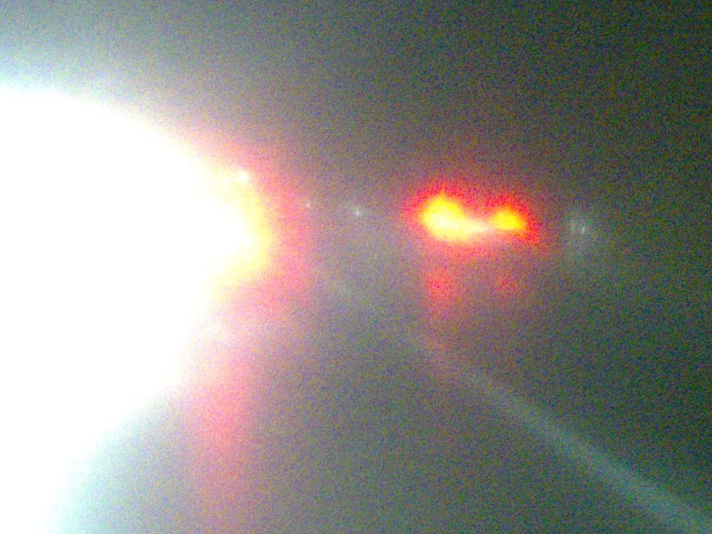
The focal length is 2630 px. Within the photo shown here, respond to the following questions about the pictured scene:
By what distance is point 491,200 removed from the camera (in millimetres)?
51030

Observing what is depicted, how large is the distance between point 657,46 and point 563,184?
27623mm

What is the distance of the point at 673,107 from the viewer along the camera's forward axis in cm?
2738

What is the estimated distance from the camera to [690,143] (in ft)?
89.9

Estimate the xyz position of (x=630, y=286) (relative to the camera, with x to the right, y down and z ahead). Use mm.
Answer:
(5661, 406, 54703)

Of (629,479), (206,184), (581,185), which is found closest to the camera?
(629,479)

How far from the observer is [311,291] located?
25096 mm

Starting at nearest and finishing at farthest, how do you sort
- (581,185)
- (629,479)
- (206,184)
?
(629,479) < (206,184) < (581,185)

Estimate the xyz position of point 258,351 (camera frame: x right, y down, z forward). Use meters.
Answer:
(-0.93, 0.80, 25.12)

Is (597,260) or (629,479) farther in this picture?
(597,260)

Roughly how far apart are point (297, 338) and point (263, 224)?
3.70 feet

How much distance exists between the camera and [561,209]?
180 ft

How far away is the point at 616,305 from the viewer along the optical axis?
5486 centimetres

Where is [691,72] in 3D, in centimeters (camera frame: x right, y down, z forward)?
(349, -201, 2753)

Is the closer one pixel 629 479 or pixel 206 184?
pixel 629 479

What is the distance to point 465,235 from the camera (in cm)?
5052

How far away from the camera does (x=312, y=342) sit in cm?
2518

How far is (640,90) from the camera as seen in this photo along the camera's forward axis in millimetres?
27601

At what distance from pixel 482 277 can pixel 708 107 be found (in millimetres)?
23456

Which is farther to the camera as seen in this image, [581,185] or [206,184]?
[581,185]

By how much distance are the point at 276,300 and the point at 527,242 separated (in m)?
26.3

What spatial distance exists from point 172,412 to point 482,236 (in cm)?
2630

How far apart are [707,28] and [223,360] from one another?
6.38 metres
